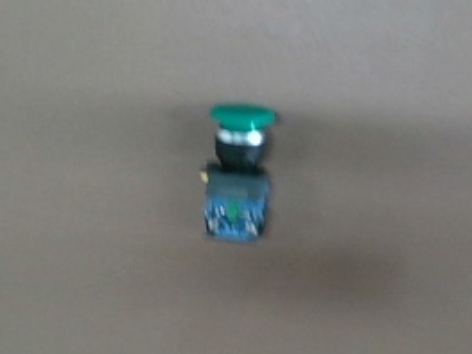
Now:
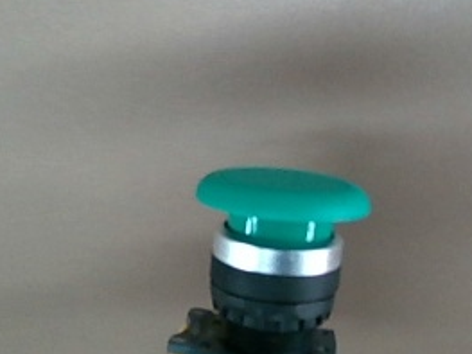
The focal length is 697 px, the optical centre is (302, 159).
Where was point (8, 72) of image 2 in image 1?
[22, 8]
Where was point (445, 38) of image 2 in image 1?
[295, 60]
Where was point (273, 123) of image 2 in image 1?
[179, 84]
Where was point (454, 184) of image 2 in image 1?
[281, 152]
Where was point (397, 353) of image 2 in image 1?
[220, 254]
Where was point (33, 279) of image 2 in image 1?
out of view
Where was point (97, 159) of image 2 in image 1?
[63, 78]
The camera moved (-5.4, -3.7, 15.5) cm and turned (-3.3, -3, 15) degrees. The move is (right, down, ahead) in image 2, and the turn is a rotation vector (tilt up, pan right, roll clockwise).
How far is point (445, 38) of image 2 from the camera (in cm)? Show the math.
Match in image 1: (295, 60)
Lens distortion: small
With the camera's turn undone = (295, 60) rotated by (3.3, 3, -15) degrees = (300, 20)
Disparity in x = 300 − 445 = -145 px
Pixels from centre = 300 − 302 = -2 px
Depth = (focal length × move right − pixels from centre × move ahead) ÷ disparity = (697 × (-5.4) − (-2) × 15.5) ÷ (-145) = (-3763.8 − (-31)) ÷ (-145) = -3732.8 ÷ (-145) = 25.7 cm
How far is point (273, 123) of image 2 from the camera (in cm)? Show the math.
Match in image 1: (179, 84)
Lens distortion: small
With the camera's turn undone = (179, 84) rotated by (3.3, 3, -15) degrees = (195, 74)
Disparity in x = 195 − 273 = -78 px
Pixels from centre = 195 − 302 = -107 px
Depth = (focal length × move right − pixels from centre × move ahead) ÷ disparity = (697 × (-5.4) − (-107) × 15.5) ÷ (-78) = (-3763.8 − (-1658.5)) ÷ (-78) = -2105.3 ÷ (-78) = 27.0 cm
